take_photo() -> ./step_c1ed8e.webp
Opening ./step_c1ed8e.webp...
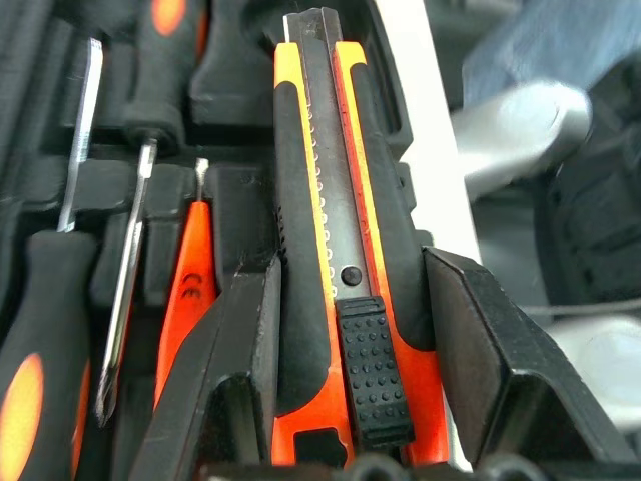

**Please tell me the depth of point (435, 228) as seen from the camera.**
18.7 centimeters, roughly.

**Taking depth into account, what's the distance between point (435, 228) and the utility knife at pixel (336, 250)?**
I'd say 9.1 centimeters.

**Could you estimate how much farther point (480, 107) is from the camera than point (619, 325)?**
Looks like 8.6 centimeters.

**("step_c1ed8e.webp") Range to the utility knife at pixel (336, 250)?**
I'd say 11.1 centimeters.

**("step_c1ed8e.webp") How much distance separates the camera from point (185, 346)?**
Somewhere near 6.8 centimeters.

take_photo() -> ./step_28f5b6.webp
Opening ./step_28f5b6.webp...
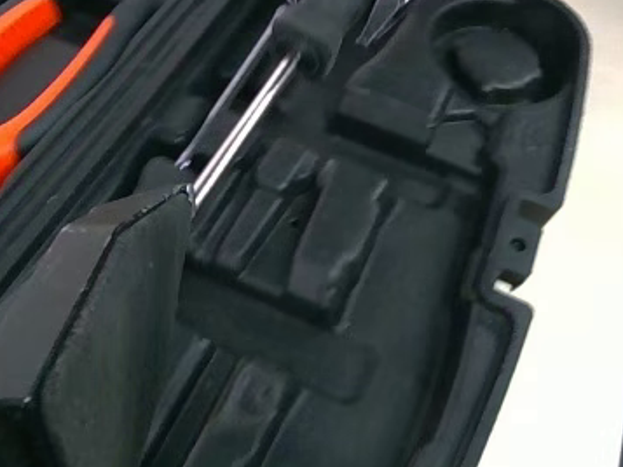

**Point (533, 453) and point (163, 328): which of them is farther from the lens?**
Point (533, 453) is more distant.

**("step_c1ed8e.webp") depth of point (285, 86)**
Close to 14.2 centimeters.

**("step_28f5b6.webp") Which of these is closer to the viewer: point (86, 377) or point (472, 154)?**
Point (86, 377) is the nearer one.

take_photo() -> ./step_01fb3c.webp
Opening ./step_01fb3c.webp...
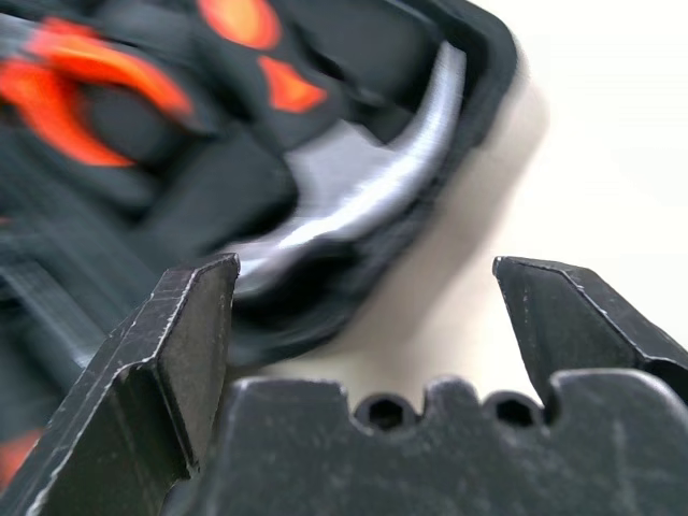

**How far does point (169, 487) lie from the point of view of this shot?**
Point (169, 487) sits about 6.5 centimeters away.

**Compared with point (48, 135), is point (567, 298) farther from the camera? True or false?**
False.

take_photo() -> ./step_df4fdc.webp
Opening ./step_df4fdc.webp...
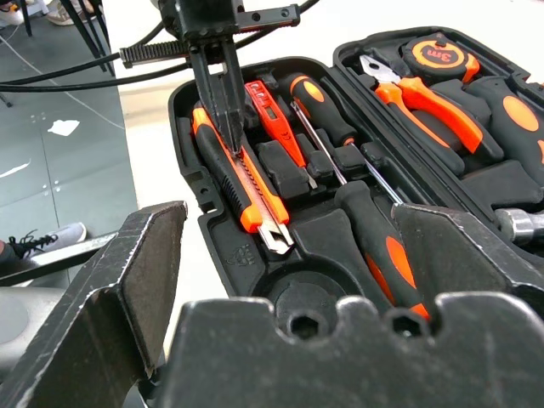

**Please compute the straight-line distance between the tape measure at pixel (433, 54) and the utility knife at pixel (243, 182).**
22.7 centimeters

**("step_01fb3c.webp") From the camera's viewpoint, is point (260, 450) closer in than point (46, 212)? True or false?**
True.

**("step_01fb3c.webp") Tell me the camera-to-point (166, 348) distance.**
I'd say 6.1 centimeters.

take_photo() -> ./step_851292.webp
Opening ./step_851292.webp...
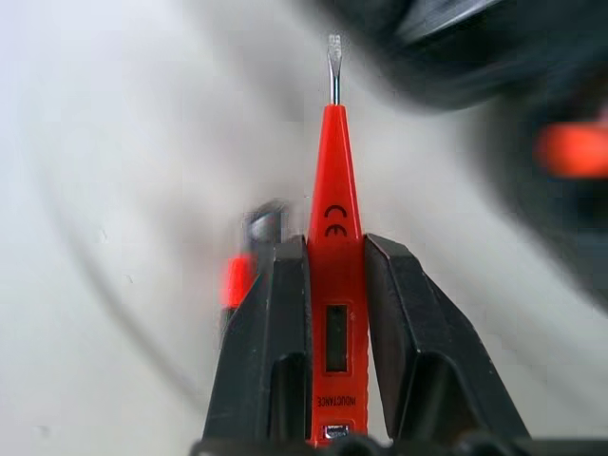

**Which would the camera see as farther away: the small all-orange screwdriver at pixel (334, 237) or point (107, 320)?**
Point (107, 320), by depth.

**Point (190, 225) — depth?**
Looks like 15.6 centimeters.

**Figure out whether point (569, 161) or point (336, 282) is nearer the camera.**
Point (336, 282) is closer to the camera.

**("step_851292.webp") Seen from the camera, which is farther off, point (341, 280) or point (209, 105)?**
Point (209, 105) lies farther out.

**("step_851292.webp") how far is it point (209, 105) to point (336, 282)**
Somewhere around 10.1 centimeters.

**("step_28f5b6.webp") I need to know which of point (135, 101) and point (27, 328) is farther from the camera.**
point (135, 101)

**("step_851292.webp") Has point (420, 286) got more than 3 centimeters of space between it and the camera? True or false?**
True.

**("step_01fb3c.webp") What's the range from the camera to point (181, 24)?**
Point (181, 24) sits about 17.1 centimeters away.

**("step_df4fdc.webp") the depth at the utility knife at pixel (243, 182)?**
Depth: 21.8 centimeters.

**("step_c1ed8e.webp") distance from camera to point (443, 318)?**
Maybe 8.9 centimeters.

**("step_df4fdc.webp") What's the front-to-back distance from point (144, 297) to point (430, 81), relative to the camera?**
Close to 22.8 centimeters.

